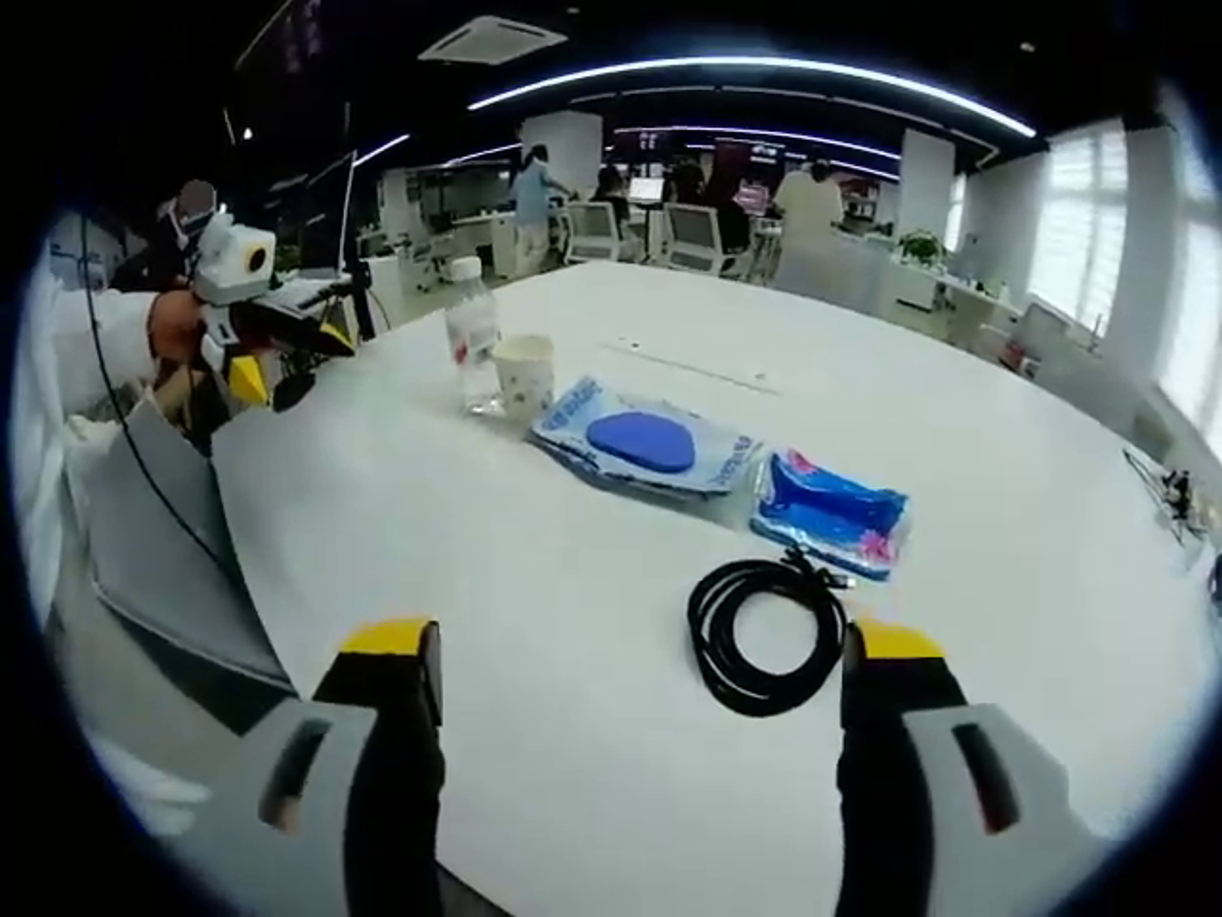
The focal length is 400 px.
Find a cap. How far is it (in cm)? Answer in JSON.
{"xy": [464, 268], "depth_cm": 35.9}
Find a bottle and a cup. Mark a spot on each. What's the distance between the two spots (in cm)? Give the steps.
Bottle: at (472, 329), depth ≈ 38.6 cm
Cup: at (524, 354), depth ≈ 40.2 cm
Offset in the image plane ≈ 6.1 cm
Depth offset = 40.2 - 38.6 = 1.6 cm
Total distance = √(offset in the image plane² + depth offset²) = √(6.1² + 1.6²) = 6.3 cm
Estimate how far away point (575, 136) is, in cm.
459.6
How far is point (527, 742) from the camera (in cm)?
17.5
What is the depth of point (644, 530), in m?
0.31
